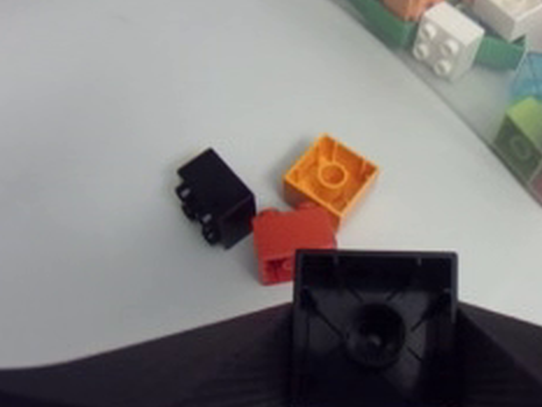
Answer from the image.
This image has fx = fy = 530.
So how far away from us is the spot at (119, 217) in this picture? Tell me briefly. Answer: From the viewpoint of this photo, the spot at (119, 217) is 25.1 centimeters away.
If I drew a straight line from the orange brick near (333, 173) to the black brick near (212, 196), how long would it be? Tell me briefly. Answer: The orange brick near (333, 173) and the black brick near (212, 196) are 5.8 centimeters apart.
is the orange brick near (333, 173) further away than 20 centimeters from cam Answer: Yes
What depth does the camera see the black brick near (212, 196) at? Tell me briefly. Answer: The distance from the camera to the black brick near (212, 196) is 22.0 centimeters.
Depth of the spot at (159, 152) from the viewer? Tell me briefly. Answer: Looking through the camera, the spot at (159, 152) is about 26.8 centimeters away.
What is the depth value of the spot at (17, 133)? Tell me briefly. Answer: The spot at (17, 133) has a depth from the camera of 27.7 centimeters.
